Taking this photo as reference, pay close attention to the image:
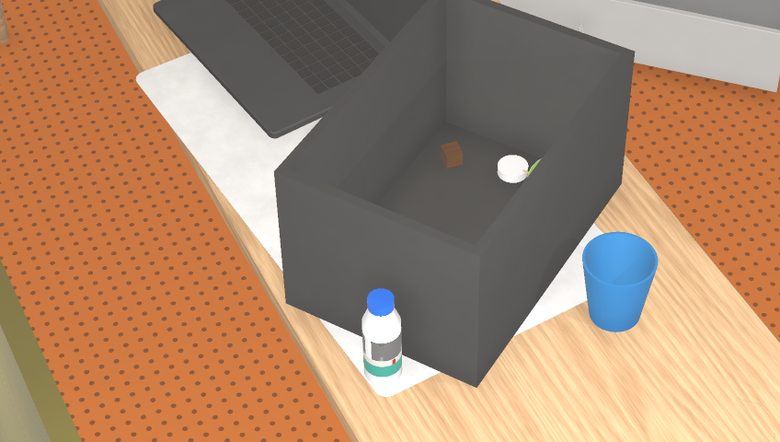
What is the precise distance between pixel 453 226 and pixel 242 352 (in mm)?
771

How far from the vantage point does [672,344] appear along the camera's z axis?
212.2cm

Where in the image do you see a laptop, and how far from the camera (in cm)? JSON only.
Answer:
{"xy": [286, 50], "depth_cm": 247.9}

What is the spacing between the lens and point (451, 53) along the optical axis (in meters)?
2.299

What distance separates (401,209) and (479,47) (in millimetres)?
224

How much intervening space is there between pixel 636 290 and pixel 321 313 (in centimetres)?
37.1

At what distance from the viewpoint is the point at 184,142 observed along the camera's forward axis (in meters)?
2.375

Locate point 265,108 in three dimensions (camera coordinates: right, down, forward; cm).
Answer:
(-16.4, -14.8, 240.0)

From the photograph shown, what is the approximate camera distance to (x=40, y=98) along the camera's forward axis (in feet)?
11.030

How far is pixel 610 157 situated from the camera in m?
2.219

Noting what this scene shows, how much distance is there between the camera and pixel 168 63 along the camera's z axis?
248.5 cm

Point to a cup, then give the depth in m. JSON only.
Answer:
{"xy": [618, 269], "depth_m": 2.151}

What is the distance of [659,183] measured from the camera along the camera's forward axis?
317.6 cm

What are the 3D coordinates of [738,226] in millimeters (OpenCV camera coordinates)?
(592, 10, 3100)

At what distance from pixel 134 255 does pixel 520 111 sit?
1.001m

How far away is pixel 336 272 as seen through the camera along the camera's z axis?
2.080m

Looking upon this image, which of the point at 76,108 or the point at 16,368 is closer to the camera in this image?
the point at 16,368

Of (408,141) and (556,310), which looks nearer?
(556,310)

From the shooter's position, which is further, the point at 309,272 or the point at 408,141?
the point at 408,141
